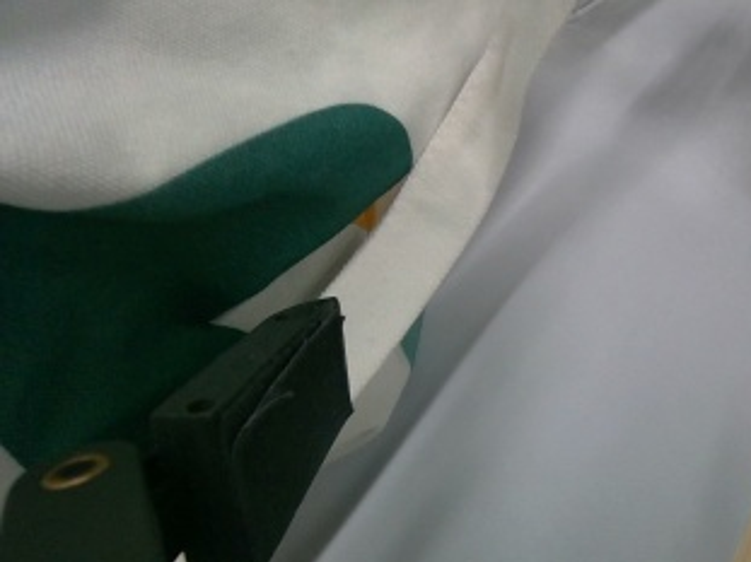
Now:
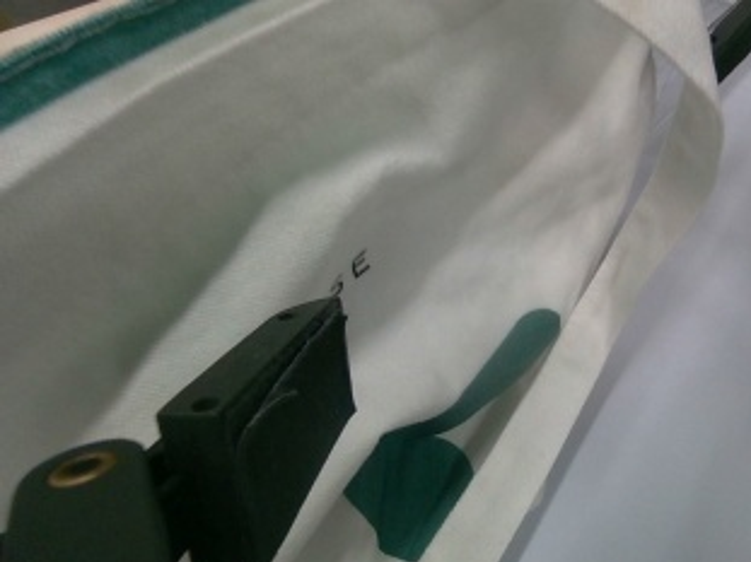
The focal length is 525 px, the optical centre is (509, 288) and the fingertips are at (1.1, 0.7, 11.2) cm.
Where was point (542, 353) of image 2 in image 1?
[384, 192]
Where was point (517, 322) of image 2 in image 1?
[318, 110]
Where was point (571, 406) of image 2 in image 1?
[427, 272]
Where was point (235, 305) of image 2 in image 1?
out of view
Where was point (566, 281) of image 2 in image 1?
[420, 83]
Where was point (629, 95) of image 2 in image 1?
out of view
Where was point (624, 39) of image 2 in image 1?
out of view
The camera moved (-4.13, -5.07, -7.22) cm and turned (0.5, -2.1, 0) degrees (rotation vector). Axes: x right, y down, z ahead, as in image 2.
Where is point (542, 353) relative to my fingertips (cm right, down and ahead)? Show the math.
In image 1: (384, 192)
Lens distortion: small
Corrected for the turn = (384, 192) rotated by (-0.5, 2.1, 0) degrees = (404, 197)
Parallax in y = 197 - 353 = -156 px
Pixels from centre = 197 - 288 = -91 px
Depth = (focal length * move down - pixels from centre * move ahead) / parallax = (525 * (-5.07) - (-91) * (-7.22)) / (-156) = (-2661.75 - 657.02) / (-156) = -3318.77 / (-156) = 21.3 cm
Right of the camera = (x - centre x) * depth / focal length = (542 - 509) * 21.3 / 525 = 1.3 cm
Down from the camera = (y - centre y) * depth / focal length = (353 - 288) * 21.3 / 525 = 2.6 cm
From the fingertips = (right, down, depth) - fingertips = (1.3, 2.6, 21.3) - (1.1, 0.7, 11.2) = (0.2, 1.9, 10.1) cm
Between the fingers? no
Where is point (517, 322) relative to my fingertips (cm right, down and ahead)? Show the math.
In image 1: (318, 110)
Lens distortion: small
Corrected for the turn = (318, 110) rotated by (-0.5, 2.1, 0) degrees = (340, 117)
Parallax in y = 117 - 322 = -205 px
Pixels from centre = 117 - 288 = -171 px
Depth = (focal length * move down - pixels from centre * move ahead) / parallax = (525 * (-5.07) - (-171) * (-7.22)) / (-205) = (-2661.75 - 1234.62) / (-205) = -3896.37 / (-205) = 19.0 cm
Right of the camera = (x - centre x) * depth / focal length = (517 - 509) * 19.0 / 525 = 0.3 cm
Down from the camera = (y - centre y) * depth / focal length = (322 - 288) * 19.0 / 525 = 1.2 cm
From the fingertips = (right, down, depth) - fingertips = (0.3, 1.2, 19.0) - (1.1, 0.7, 11.2) = (-0.8, 0.5, 7.8) cm
Between the fingers? no
